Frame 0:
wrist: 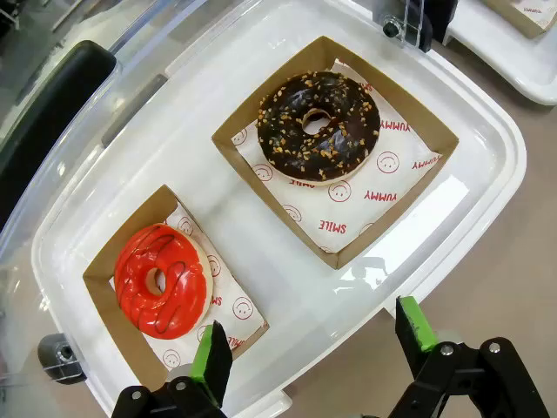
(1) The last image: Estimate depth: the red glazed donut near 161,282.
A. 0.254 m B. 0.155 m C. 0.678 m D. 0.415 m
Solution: A
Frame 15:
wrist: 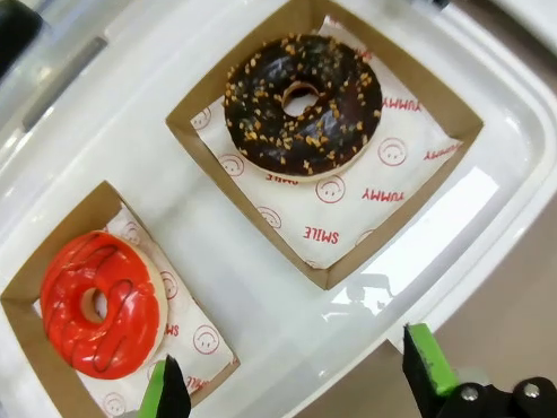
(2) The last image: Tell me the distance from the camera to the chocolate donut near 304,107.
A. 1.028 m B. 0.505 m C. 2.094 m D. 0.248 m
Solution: D
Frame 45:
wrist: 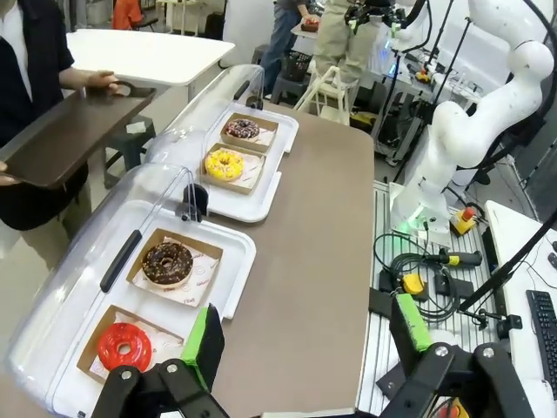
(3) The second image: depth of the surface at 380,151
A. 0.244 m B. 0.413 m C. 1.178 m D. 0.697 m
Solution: A
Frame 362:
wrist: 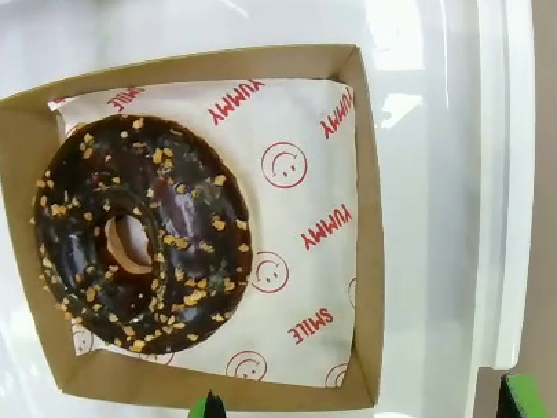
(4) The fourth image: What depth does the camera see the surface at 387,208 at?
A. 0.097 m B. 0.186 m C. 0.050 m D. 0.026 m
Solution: B
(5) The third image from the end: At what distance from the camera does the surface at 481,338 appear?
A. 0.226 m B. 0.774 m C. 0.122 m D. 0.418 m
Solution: A
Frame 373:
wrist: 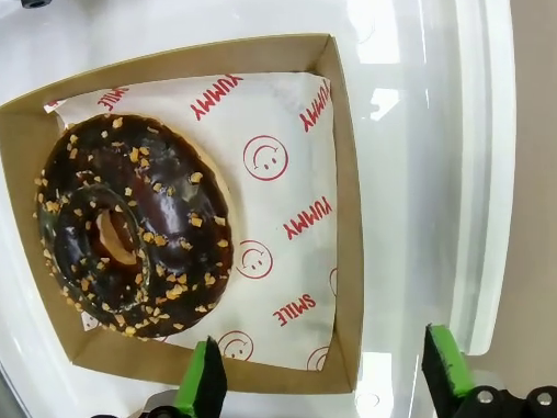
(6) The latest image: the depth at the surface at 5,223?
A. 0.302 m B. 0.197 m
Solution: B
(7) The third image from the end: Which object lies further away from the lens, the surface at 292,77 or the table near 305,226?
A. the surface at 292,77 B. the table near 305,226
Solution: A
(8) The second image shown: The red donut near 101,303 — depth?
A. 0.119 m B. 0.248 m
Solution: B
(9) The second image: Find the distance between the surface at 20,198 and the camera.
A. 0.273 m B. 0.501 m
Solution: A
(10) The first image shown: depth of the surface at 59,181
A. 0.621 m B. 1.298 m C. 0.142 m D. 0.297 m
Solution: D
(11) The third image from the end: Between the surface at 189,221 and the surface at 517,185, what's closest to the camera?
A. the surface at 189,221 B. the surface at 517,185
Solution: A
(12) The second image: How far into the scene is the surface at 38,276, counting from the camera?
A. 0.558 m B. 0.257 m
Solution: B
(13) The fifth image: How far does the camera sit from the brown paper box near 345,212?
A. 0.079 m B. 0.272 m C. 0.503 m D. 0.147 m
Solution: D
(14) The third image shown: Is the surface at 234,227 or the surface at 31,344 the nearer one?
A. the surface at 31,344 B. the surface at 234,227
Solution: A
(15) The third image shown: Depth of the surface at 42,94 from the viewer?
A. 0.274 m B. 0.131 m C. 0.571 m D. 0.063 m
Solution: C
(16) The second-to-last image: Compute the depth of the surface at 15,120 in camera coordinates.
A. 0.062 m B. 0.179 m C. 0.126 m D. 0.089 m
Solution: B
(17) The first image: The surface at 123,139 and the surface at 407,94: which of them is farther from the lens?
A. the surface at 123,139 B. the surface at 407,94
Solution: A
